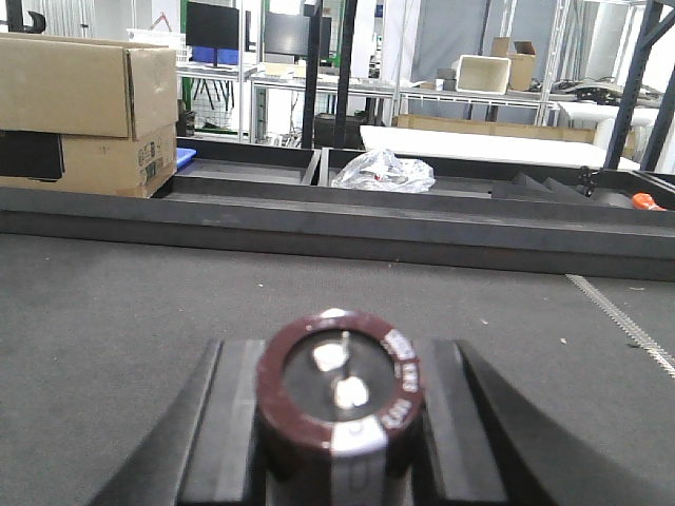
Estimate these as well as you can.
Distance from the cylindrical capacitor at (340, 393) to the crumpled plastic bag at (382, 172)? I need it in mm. 1463
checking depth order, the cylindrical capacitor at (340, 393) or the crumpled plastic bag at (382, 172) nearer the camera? cylindrical capacitor
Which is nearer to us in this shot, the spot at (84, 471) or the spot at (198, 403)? spot at (198, 403)
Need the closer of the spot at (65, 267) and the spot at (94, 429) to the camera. spot at (94, 429)
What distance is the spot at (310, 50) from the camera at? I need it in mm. 1669
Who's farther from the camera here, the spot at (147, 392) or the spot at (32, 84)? spot at (32, 84)
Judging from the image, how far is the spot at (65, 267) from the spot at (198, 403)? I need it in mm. 725
